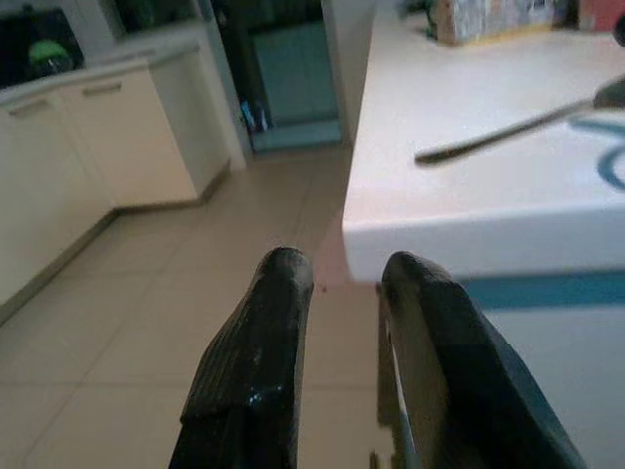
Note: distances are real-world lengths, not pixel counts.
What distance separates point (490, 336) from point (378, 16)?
1219 millimetres

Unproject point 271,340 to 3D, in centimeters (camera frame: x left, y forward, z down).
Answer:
(0.7, 6.3, 1.7)

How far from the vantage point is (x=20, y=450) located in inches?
37.53

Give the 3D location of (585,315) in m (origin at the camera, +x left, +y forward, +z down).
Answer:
(-0.147, 0.216, 0.044)

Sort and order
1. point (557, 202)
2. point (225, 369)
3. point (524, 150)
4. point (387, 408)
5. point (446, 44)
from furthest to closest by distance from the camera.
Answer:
point (387, 408), point (446, 44), point (524, 150), point (557, 202), point (225, 369)

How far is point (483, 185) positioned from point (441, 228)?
3.4cm

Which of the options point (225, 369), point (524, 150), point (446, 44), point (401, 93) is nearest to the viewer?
point (225, 369)

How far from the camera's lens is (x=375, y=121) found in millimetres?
319

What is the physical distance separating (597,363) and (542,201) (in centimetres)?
13.0

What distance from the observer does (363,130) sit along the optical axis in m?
0.306

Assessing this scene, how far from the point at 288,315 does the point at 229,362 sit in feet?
0.043

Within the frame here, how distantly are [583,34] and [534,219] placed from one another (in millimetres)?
377

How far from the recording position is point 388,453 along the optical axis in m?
0.809

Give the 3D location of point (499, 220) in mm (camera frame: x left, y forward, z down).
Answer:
(-83, 179, -6)

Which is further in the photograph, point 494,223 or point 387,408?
point 387,408

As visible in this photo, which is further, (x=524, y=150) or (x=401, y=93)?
(x=401, y=93)

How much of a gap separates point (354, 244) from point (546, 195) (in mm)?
89

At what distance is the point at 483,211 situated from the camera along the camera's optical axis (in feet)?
0.588

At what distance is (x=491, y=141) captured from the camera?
23.5cm

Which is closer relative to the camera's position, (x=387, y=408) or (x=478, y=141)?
(x=478, y=141)

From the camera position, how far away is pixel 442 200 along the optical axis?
0.190 m

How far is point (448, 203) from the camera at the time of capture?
0.187 meters

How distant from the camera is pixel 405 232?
189 mm
